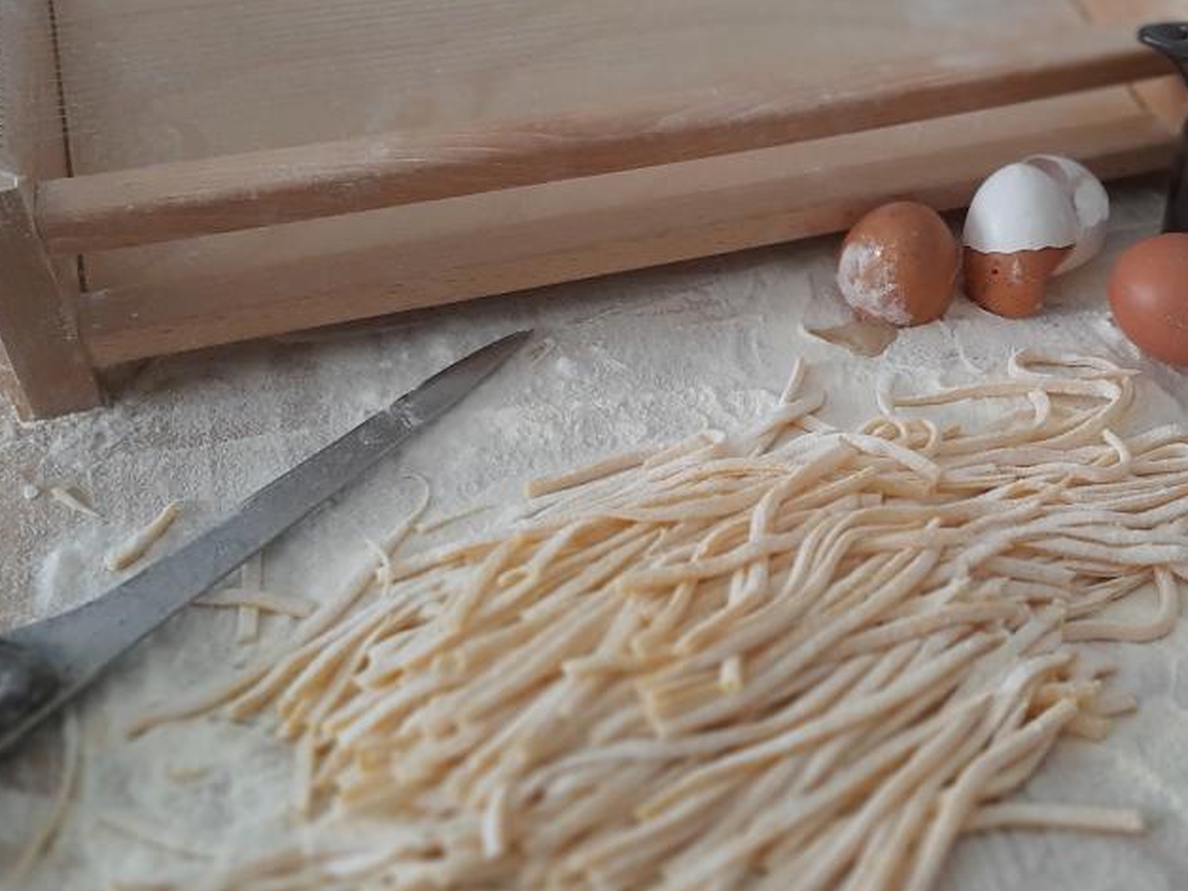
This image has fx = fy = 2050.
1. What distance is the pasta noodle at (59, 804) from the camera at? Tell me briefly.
Maybe 54.7 cm.
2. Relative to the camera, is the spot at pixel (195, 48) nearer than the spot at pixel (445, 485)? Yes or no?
No
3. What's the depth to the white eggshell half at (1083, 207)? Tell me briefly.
Depth: 71.8 cm.
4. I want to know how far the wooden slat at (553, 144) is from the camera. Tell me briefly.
I'd say 66.4 cm.
